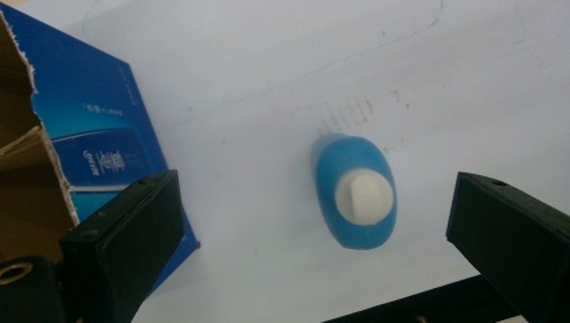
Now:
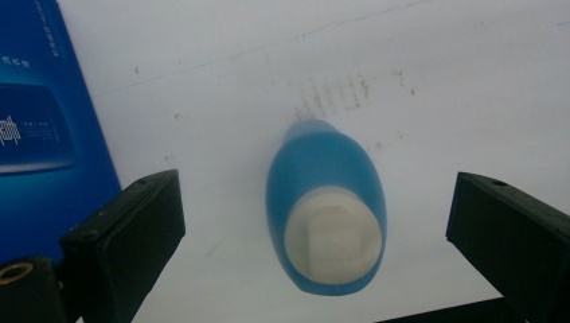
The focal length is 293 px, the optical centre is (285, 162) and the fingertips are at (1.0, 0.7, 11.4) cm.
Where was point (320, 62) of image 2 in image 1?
[332, 89]
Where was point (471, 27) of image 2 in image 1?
[447, 52]
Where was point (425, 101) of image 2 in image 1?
[418, 112]
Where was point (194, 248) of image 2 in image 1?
[244, 248]
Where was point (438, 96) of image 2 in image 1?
[429, 106]
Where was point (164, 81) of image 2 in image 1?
[212, 115]
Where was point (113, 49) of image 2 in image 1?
[172, 95]
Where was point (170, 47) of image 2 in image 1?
[215, 89]
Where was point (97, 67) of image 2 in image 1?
[160, 111]
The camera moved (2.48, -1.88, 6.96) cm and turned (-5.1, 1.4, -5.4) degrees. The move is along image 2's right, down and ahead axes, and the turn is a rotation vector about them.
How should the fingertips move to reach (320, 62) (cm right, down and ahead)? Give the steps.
Match in image 1: (332, 89)
Lens distortion: small
Without the rotation = (332, 89) rotated by (5.1, -1.4, 5.4) degrees = (334, 66)
Shift in x = 334 - 320 = 14 px
Pixels from centre = 334 - 285 = 49 px
Depth = (focal length * move right - pixels from centre * move ahead) / shift = (293 * 2.48 - 49 * 6.96) / 14 = (726.64 - 341.04) / 14 = 385.6 / 14 = 27.5 cm
Right of the camera = (x - centre x) * depth / focal length = (320 - 285) * 27.5 / 293 = 3.3 cm
Down from the camera = (y - centre y) * depth / focal length = (62 - 162) * 27.5 / 293 = -9.4 cm
From the fingertips = (right, down, depth) - fingertips = (3.3, -9.4, 27.5) - (1.0, 0.7, 11.4) = (2.3, -10.1, 16.1) cm
Between the fingers? no
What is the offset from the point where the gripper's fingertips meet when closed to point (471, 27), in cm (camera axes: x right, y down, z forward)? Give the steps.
Match in image 1: (447, 52)
Lens distortion: small
Without the rotation = (447, 52) rotated by (5.1, -1.4, 5.4) degrees = (454, 39)
Shift in x = 454 - 471 = -17 px
Pixels from centre = 454 - 285 = 169 px
Depth = (focal length * move right - pixels from centre * move ahead) / shift = (293 * 2.48 - 169 * 6.96) / (-17) = (726.64 - 1176.24) / (-17) = -449.6 / (-17) = 26.4 cm
Right of the camera ~ 17.0 cm
Down from the camera ~ -12.3 cm
From the fingertips = (right, down, depth) - fingertips = (17.0, -12.3, 26.4) - (1.0, 0.7, 11.4) = (16.0, -13.0, 15.0) cm
Between the fingers? no
